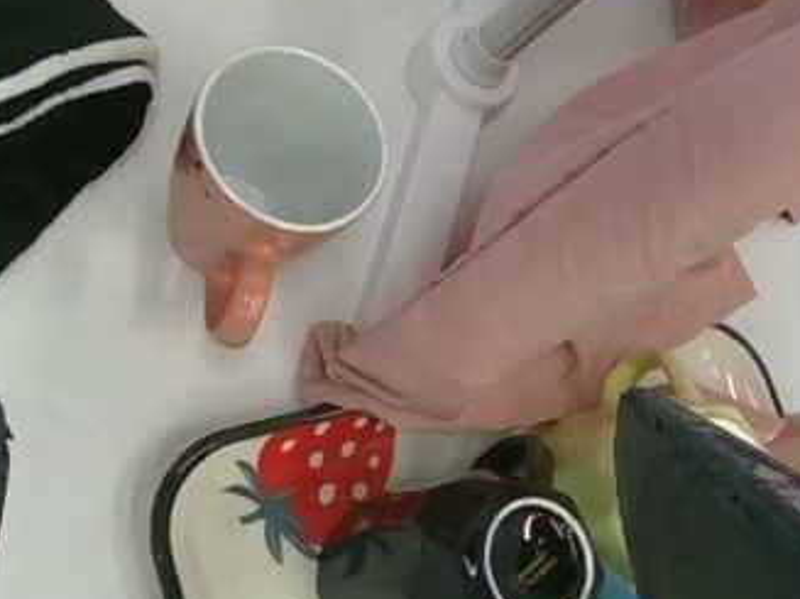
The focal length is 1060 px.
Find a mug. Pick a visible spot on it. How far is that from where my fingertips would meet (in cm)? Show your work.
Where the fingertips would meet: pixel (306, 416), depth ≈ 14.9 cm
Mug: pixel (285, 147), depth ≈ 47.5 cm
Ahead = object depth − fingertip depth = 47.5 − 14.9 = 32.6 cm
Right of the fingertips ≈ -1.4 cm
Down from the fingertips ≈ -8.0 cm
Total distance = √(ahead² + right² + down²) = √(32.6² + (-1.4)² + (-8.0)²) = 33.6 cm
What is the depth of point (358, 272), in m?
0.52
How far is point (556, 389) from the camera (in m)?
0.51
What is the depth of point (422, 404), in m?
0.45
